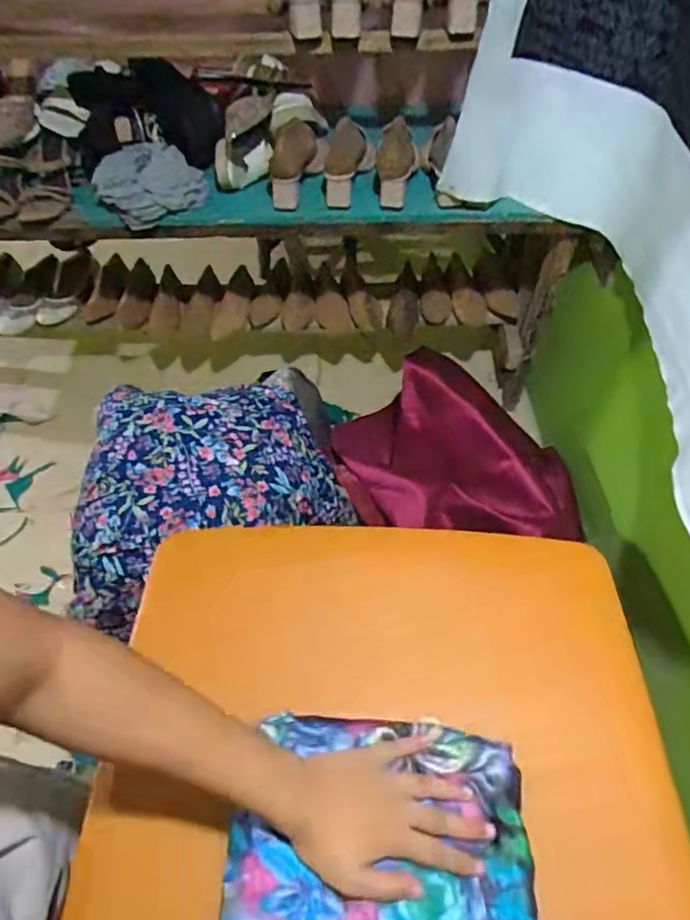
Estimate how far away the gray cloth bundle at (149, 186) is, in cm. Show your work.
Edges: (100, 202), (186, 161)
True span ≈ 18.3 cm
Span in pixels = √((186 − 100)² + (202 − 161)²) = 95 px
Focal length ≈ 610 px
Distance from the camera = focal length × true span / span in pixels = 610 × 18.3 / 95 = 117.5 cm
